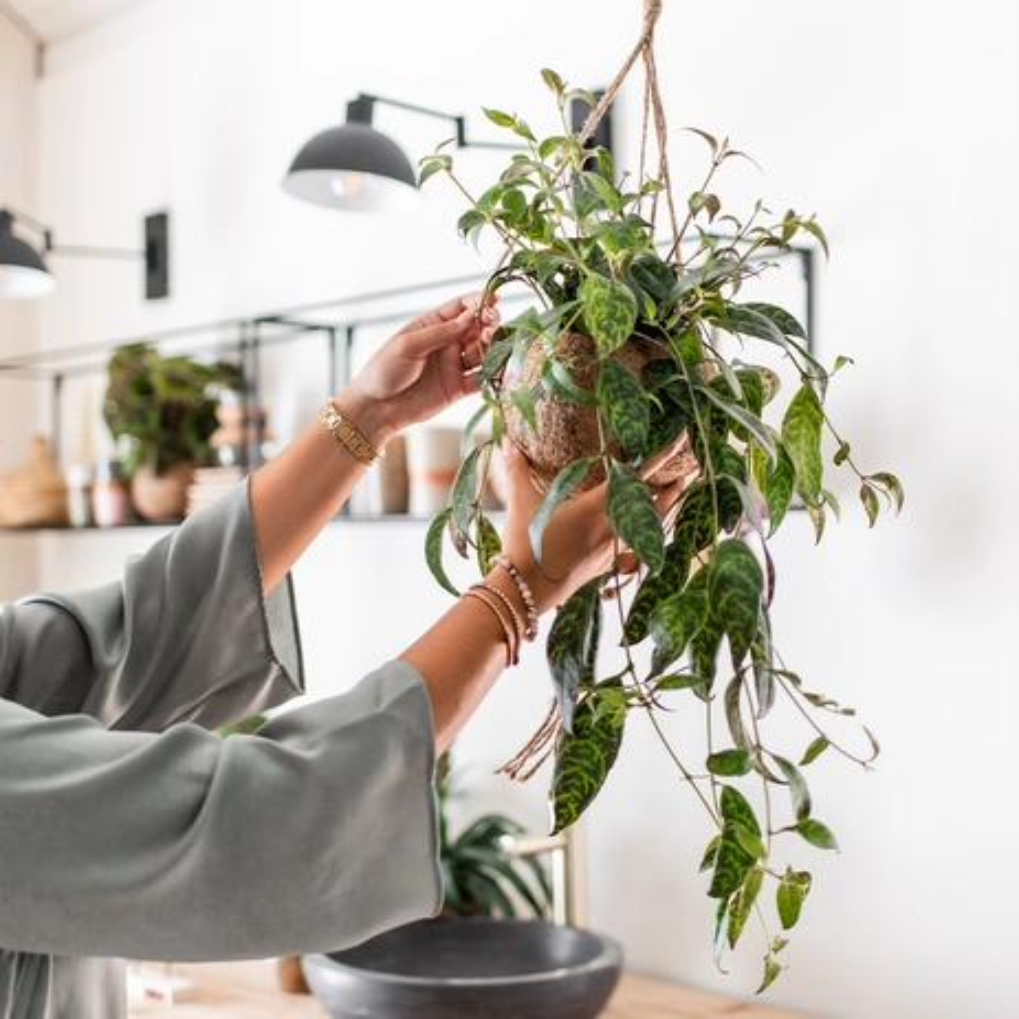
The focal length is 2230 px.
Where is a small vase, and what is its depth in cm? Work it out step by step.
Pixel: (161, 491)
Edges: (137, 509), (192, 469)
Apparent size = √((192 − 137)² + (509 − 469)²) = 68 px
True size ≈ 9.6 cm
Depth = focal length × true size / apparent size = 2230 × 9.6 / 68 = 314.8 cm
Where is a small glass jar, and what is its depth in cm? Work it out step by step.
Pixel: (111, 496)
Edges: (108, 461), (113, 527)
Apparent size = √((113 − 108)² + (527 − 461)²) = 66 px
True size ≈ 9.7 cm
Depth = focal length × true size / apparent size = 2230 × 9.7 / 66 = 327.7 cm
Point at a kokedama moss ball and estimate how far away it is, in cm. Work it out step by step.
Pixel: (575, 419)
Edges: (507, 386), (698, 465)
Apparent size = √((698 − 507)² + (465 − 386)²) = 207 px
True size ≈ 15.0 cm
Depth = focal length × true size / apparent size = 2230 × 15.0 / 207 = 161.6 cm
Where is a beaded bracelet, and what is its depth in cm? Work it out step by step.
Pixel: (522, 593)
Edges: (500, 553), (535, 637)
Apparent size = √((535 − 500)² + (637 − 553)²) = 91 px
True size ≈ 6.3 cm
Depth = focal length × true size / apparent size = 2230 × 6.3 / 91 = 154.4 cm
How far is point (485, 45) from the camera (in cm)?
278.8
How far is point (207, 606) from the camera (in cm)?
186.3
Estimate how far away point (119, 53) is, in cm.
350.6
